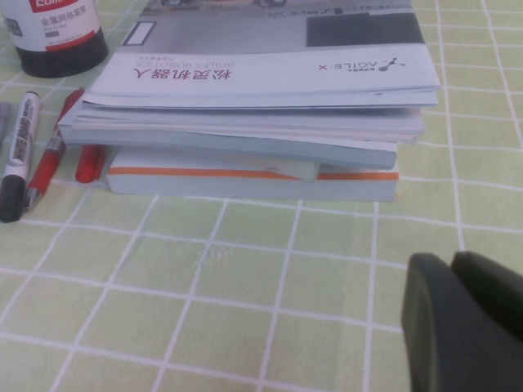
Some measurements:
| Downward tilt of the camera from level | 42° |
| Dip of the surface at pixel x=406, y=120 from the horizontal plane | 12° |
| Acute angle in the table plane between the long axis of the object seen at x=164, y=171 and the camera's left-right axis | 6° |
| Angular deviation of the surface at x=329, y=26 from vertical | 88° |
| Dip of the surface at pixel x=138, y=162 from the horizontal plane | 25° |
